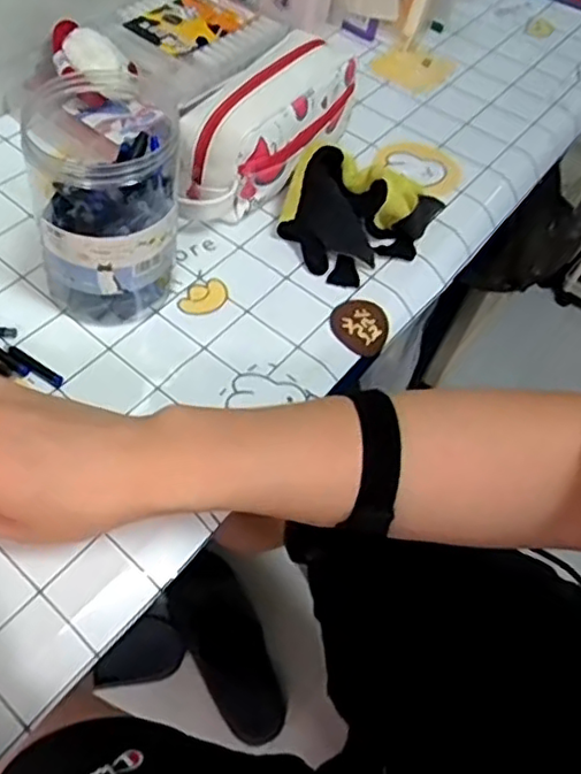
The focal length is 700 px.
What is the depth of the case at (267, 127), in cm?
59.3
